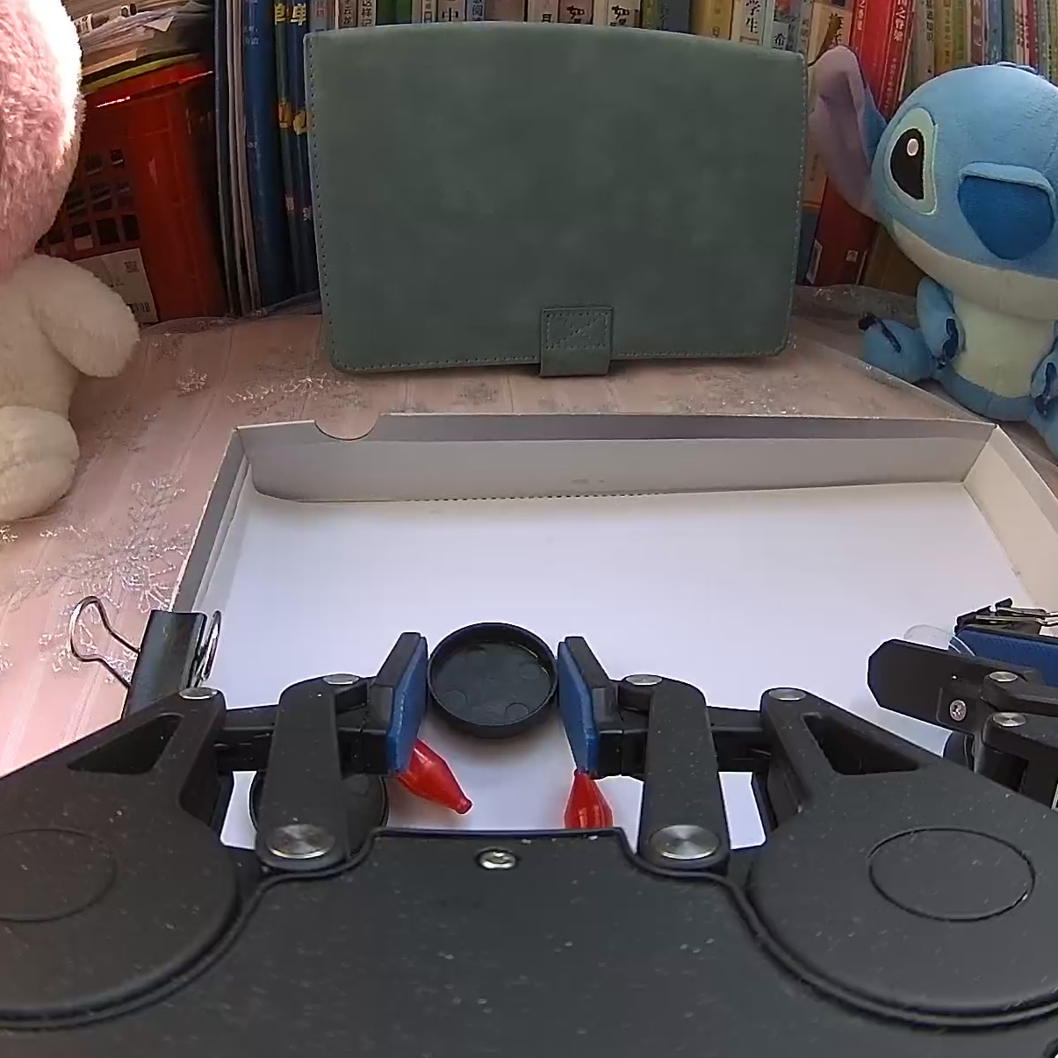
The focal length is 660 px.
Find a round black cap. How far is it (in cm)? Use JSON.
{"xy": [493, 680], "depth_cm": 16.3}
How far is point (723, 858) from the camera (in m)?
0.056
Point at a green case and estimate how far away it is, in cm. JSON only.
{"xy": [554, 203], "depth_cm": 24.6}
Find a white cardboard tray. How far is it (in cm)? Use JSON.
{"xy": [615, 453], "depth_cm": 21.5}
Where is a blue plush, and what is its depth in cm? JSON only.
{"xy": [1011, 229], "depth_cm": 19.9}
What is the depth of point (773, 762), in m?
0.081
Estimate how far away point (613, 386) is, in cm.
28.2
